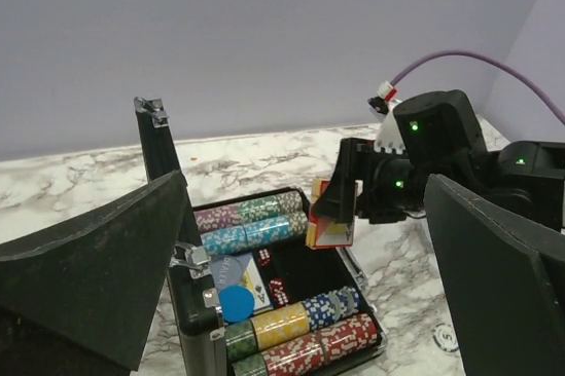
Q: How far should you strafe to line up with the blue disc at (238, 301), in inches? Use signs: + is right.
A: -4.0
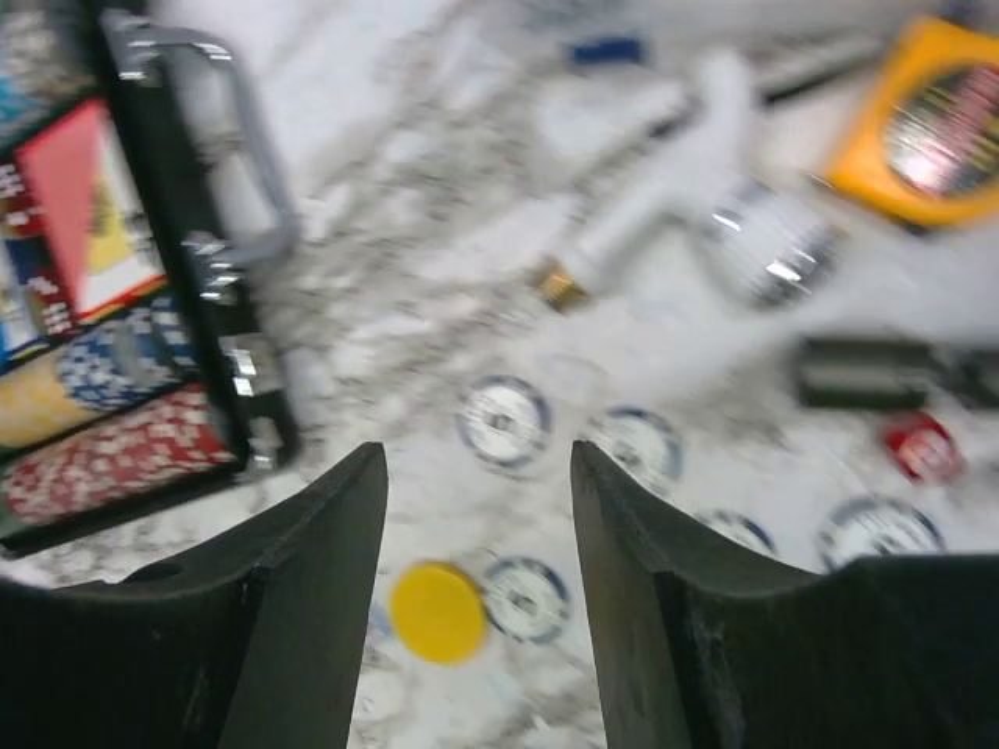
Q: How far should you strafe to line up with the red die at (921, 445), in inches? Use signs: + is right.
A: +6.1
